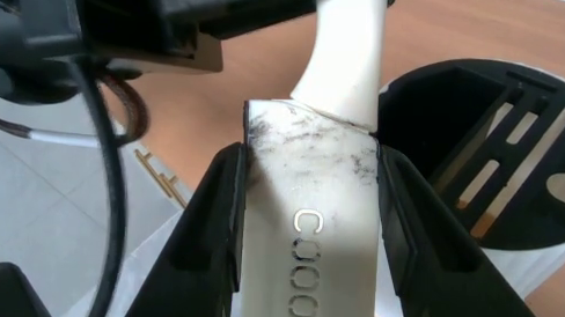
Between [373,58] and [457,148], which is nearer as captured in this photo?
[373,58]

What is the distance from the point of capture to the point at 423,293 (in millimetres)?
84

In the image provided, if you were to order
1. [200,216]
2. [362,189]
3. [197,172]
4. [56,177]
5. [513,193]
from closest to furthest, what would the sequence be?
[200,216] < [362,189] < [513,193] < [197,172] < [56,177]

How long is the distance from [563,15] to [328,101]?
63.1 cm

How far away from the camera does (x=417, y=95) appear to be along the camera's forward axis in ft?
0.852

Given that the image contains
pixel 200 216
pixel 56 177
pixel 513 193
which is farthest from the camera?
pixel 56 177

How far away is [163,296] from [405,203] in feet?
0.215

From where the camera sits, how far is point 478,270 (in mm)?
82

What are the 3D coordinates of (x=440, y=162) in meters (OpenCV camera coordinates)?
(0.098, 0.003, 0.236)

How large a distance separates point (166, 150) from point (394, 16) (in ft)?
1.404

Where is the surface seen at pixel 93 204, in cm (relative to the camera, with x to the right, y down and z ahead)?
(-56.8, 13.7, 112.7)

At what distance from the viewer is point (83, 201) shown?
110.1 cm

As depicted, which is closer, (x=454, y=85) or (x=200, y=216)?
(x=200, y=216)

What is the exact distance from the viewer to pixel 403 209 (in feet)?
0.330

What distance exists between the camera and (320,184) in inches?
5.12

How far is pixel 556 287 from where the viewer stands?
1.130ft

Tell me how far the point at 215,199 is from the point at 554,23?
66.0cm

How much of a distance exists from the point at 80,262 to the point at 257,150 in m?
1.277

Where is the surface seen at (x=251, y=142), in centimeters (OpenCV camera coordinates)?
(-1.1, -0.5, 13.5)

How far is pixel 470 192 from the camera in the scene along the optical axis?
21.6 centimetres

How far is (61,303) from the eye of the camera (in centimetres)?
122.0

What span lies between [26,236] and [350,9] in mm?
1184
